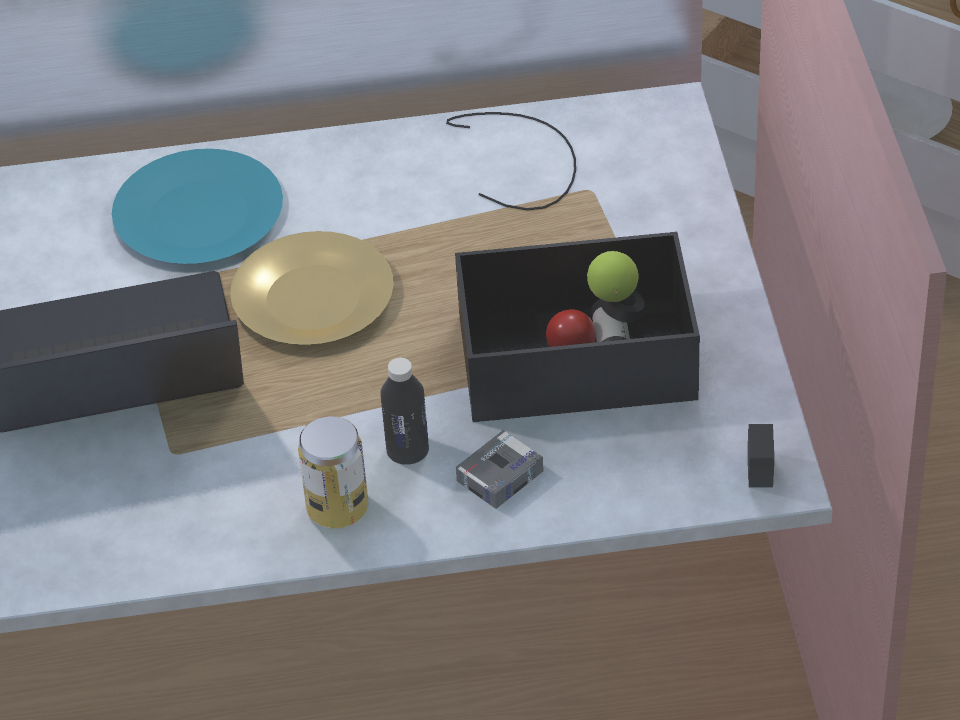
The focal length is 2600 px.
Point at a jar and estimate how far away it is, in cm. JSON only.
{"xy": [333, 472], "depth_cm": 321.7}
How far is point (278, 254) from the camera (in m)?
3.640
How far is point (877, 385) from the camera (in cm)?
335.6
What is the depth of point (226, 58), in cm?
380.3
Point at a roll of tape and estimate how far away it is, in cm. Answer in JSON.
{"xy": [624, 310], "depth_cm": 345.9}
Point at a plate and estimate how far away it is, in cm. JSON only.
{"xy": [197, 206], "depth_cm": 373.6}
